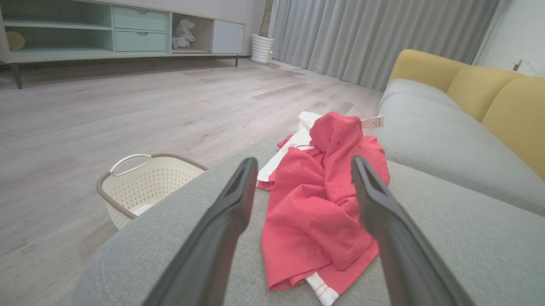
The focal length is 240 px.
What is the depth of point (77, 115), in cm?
109.8
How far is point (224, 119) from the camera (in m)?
1.411
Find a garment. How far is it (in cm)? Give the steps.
Location: (316, 200)
Edges: (307, 282), (334, 111)
Apparent span = √((334 − 307)² + (282 − 111)²) = 173 px
Physical span ≈ 19.3 cm
Depth = focal length × physical span / apparent span = 240 × 19.3 / 173 = 26.8 cm
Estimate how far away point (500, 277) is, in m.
0.266
